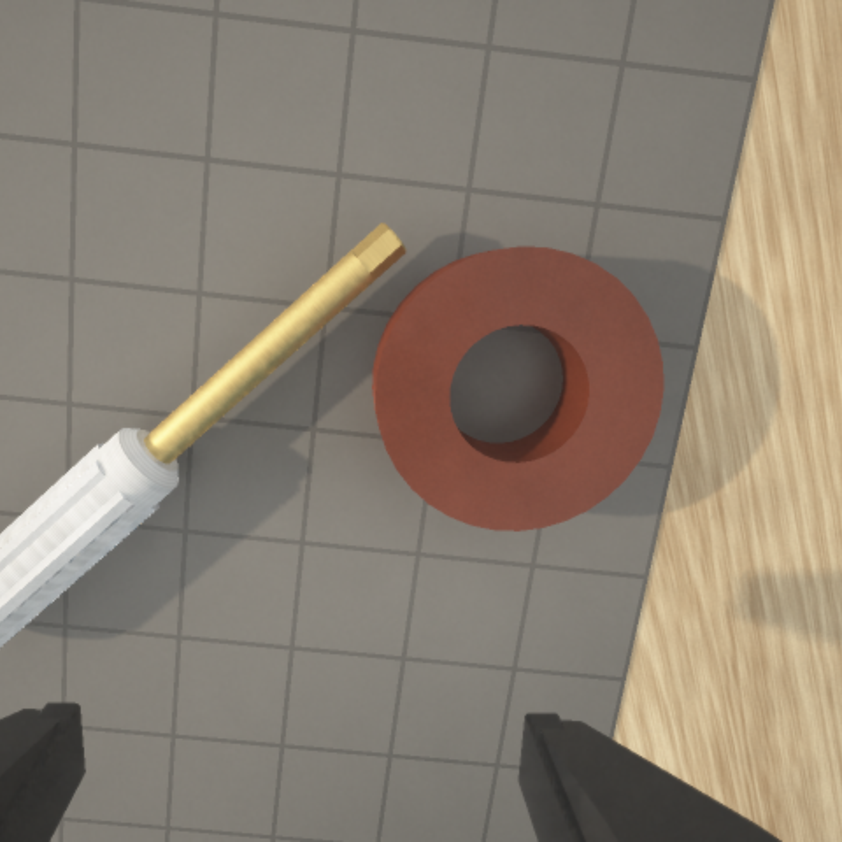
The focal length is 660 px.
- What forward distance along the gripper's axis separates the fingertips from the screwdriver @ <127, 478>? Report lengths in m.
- approximately 0.057 meters
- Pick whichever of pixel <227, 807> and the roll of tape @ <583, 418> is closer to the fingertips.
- the roll of tape @ <583, 418>
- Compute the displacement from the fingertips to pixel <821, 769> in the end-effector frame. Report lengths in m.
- right: 0.147 meters, then down: 0.073 meters, then forward: 0.077 meters
